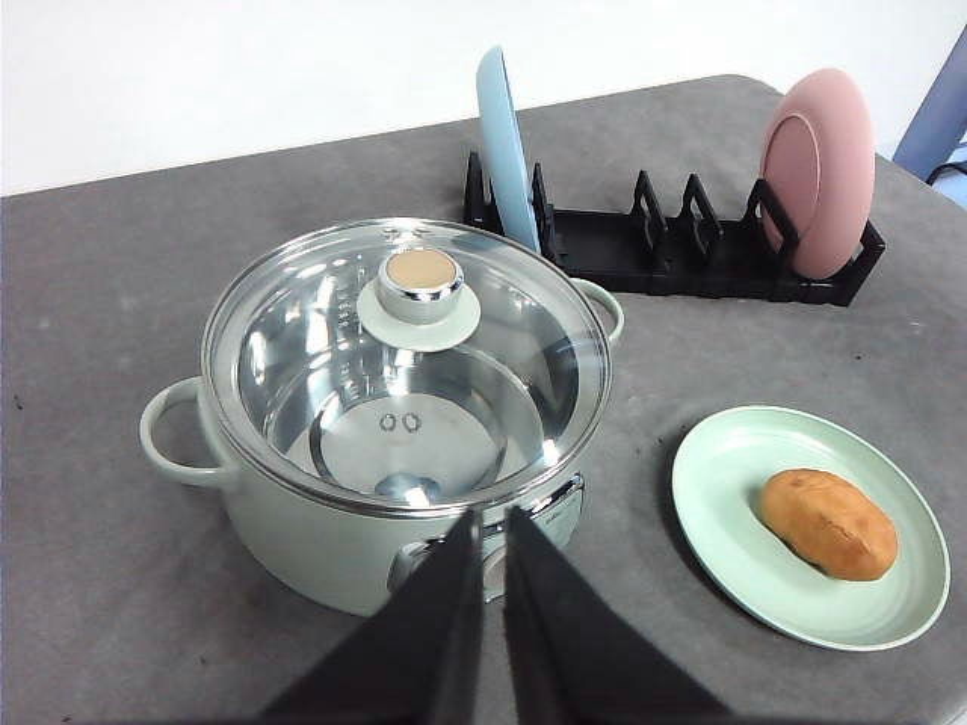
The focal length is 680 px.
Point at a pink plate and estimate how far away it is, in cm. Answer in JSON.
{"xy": [816, 166], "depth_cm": 62.8}
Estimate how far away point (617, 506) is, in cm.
51.9
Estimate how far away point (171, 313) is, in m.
0.604
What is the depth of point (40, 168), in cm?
68.9
